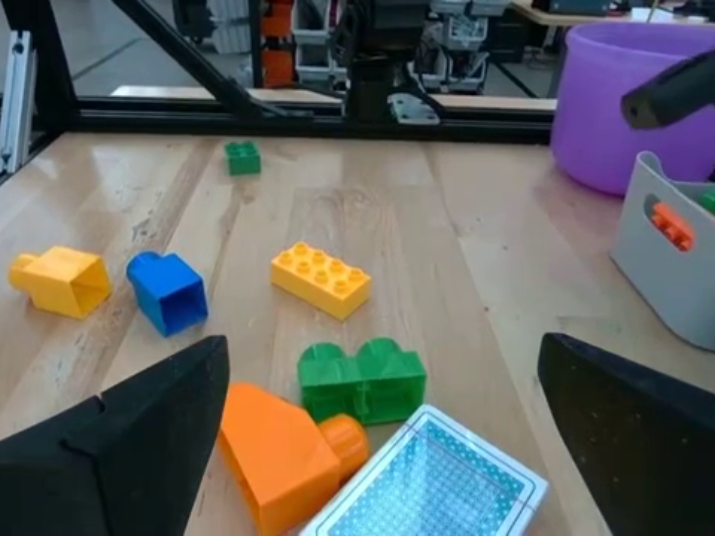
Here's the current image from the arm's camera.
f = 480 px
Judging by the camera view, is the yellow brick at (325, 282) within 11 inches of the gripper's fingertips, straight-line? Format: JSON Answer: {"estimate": true}
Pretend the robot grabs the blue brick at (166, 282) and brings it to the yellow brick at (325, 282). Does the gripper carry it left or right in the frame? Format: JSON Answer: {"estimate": "right"}
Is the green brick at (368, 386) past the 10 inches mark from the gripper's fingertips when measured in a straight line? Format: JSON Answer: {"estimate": false}
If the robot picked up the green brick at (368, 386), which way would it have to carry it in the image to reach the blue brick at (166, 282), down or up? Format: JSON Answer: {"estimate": "up"}
